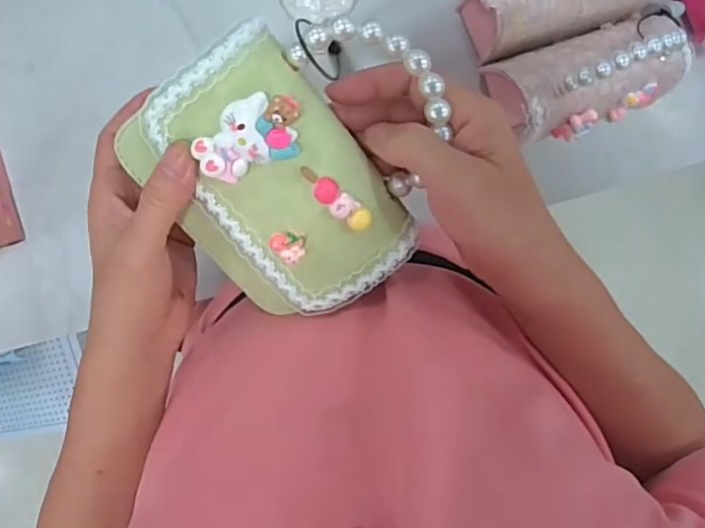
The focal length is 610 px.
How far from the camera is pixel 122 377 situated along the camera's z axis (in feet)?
1.04

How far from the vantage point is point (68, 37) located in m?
0.45

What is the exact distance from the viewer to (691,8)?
1.450ft

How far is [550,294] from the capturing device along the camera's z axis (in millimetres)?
307

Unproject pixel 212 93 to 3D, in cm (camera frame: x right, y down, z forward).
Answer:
(-6.4, -8.0, 26.8)

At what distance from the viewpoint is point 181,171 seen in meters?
0.28

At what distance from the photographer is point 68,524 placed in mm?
335

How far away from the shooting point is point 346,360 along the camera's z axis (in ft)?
0.99

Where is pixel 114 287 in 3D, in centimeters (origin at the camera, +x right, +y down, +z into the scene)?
(-12.1, 1.2, 29.2)

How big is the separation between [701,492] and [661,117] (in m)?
0.34

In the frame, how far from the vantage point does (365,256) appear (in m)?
0.32

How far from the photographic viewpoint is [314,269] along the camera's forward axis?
31.7 cm

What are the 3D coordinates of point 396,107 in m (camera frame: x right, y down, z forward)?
(0.026, -0.085, 0.322)
